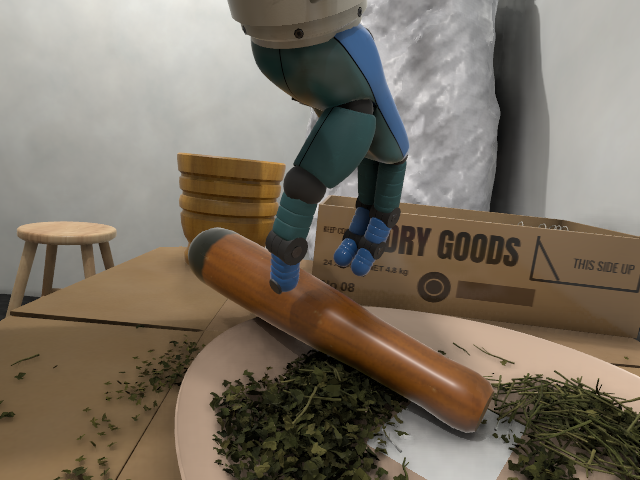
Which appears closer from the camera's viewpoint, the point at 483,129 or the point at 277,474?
the point at 277,474

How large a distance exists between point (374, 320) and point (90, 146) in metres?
1.98

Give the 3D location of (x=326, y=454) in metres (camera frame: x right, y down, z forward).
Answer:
(0.003, 0.093, 0.177)

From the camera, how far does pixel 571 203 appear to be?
0.60 meters

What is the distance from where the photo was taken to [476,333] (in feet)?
1.06

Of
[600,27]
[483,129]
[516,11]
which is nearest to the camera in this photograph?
[600,27]

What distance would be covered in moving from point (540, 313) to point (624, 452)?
0.22m

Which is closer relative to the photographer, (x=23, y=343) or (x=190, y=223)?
(x=23, y=343)

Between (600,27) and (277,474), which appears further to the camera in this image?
(600,27)

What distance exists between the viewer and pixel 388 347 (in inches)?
8.90

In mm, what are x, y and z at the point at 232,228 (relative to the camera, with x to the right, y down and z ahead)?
(-100, -13, 468)

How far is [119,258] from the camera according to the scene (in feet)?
6.35

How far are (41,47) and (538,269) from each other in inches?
84.77

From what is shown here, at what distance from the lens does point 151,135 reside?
1.84 meters

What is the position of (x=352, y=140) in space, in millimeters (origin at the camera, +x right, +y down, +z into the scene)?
(16, -49, 201)

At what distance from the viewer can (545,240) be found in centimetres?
39.5

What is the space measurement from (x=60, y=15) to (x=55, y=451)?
2139 mm

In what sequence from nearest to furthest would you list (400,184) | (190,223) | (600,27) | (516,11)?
(400,184)
(190,223)
(600,27)
(516,11)

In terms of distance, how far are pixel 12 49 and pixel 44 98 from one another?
0.23 meters

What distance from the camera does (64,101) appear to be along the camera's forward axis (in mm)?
1811

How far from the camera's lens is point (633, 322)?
40.1cm

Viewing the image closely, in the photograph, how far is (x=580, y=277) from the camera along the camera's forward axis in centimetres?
39.8

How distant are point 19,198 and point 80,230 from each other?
757mm
